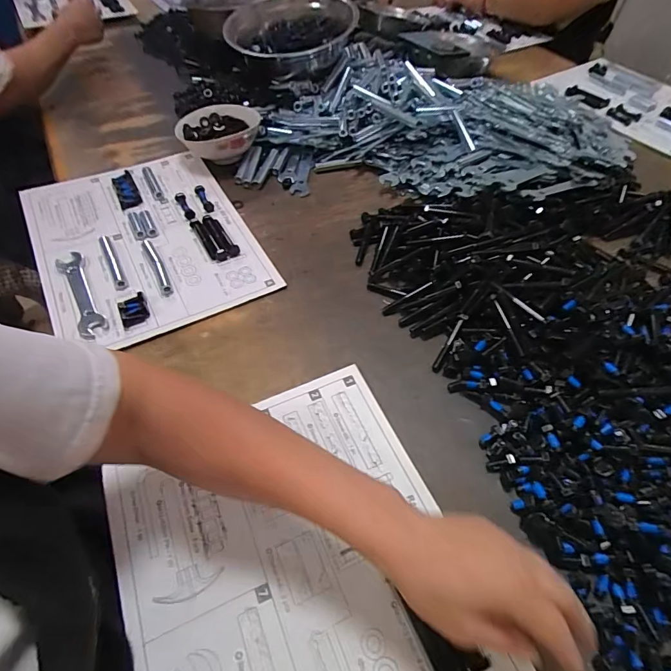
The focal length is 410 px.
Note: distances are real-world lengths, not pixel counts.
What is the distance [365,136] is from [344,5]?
335 millimetres

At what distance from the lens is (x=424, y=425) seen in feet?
1.504

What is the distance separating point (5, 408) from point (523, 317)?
1.564 feet

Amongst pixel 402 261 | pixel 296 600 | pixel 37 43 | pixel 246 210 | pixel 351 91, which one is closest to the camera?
pixel 296 600

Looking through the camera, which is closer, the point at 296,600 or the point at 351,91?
the point at 296,600

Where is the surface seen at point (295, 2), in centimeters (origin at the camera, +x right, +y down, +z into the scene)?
(-8.0, -67.4, 84.0)

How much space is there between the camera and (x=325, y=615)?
1.125 ft

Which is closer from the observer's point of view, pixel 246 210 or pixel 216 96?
pixel 246 210

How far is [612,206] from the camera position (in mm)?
664

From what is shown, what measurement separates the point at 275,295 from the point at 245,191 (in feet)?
0.803

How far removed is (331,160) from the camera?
756mm

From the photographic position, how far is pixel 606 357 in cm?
43.8

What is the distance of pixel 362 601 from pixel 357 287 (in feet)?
1.204

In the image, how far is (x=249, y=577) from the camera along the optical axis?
359mm

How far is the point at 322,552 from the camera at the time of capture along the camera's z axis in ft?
1.222

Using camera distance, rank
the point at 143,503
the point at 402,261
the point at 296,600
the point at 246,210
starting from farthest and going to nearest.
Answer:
1. the point at 246,210
2. the point at 402,261
3. the point at 143,503
4. the point at 296,600

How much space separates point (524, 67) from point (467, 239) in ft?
2.489

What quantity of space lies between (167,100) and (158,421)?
846mm

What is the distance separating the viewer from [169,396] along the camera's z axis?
11.87 inches

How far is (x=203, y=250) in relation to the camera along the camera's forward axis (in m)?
0.604

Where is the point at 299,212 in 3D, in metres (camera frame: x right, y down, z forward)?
(-0.058, -0.198, 0.670)

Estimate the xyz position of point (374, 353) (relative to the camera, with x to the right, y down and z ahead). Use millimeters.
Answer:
(48, 23, 509)

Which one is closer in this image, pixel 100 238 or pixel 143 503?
pixel 143 503
